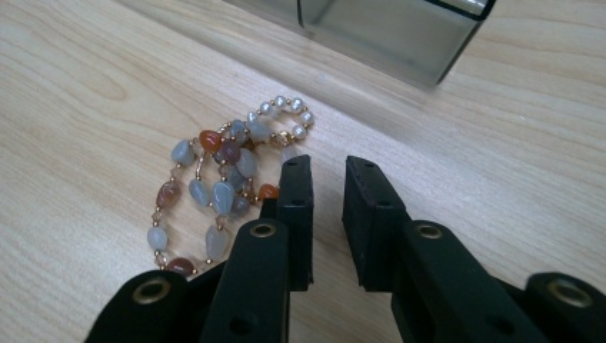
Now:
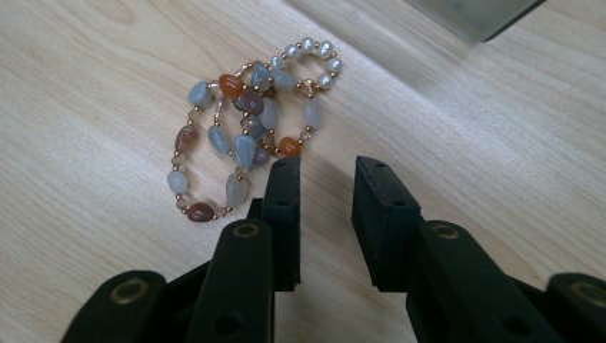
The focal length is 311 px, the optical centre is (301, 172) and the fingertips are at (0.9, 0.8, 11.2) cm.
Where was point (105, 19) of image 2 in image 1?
[101, 98]
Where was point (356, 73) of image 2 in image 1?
[327, 124]
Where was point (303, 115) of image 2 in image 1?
[280, 163]
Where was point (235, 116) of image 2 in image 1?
[215, 171]
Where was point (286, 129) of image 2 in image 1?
[265, 179]
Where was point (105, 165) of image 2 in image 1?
[85, 228]
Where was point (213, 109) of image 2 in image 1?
[195, 166]
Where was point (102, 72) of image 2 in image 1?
[93, 142]
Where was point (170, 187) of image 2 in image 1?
[149, 244]
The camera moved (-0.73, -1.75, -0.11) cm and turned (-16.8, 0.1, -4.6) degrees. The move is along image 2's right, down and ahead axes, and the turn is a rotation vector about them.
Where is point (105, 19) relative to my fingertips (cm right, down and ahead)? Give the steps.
In image 1: (101, 98)
Lens distortion: small
Corrected for the turn = (101, 98) rotated by (16.8, -0.1, 4.6) degrees = (85, -28)
Shift in y = -28 - 19 = -47 px
Pixels from centre = -28 - 172 = -200 px
Depth = (focal length × move down - pixels from centre × move ahead) / shift = (311 × (-1.75) - (-200) × (-0.11)) / (-47) = (-544.25 - 22) / (-47) = -566.25 / (-47) = 12.0 cm
Right of the camera ≈ -7.7 cm
Down from the camera ≈ -6.0 cm
Offset = (right, down, depth) - fingertips = (-7.7, -6.0, 12.0) - (0.9, 0.8, 11.2) = (-8.6, -6.8, 0.8) cm
Between the fingers? no
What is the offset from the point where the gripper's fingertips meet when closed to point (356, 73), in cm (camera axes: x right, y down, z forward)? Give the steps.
In image 1: (327, 124)
Lens distortion: small
Corrected for the turn = (327, 124) rotated by (16.8, -0.1, 4.6) degrees = (337, 26)
Shift in y = 26 - 73 = -47 px
Pixels from centre = 26 - 172 = -146 px
Depth = (focal length × move down - pixels from centre × move ahead) / shift = (311 × (-1.75) - (-146) × (-0.11)) / (-47) = (-544.25 - 16.06) / (-47) = -560.31 / (-47) = 11.9 cm
Right of the camera = (x - centre x) × depth / focal length = (356 - 301) × 11.9 / 311 = 2.1 cm
Down from the camera = (y - centre y) × depth / focal length = (73 - 172) × 11.9 / 311 = -3.8 cm
Offset = (right, down, depth) - fingertips = (2.1, -3.8, 11.9) - (0.9, 0.8, 11.2) = (1.2, -4.6, 0.7) cm
Between the fingers? no
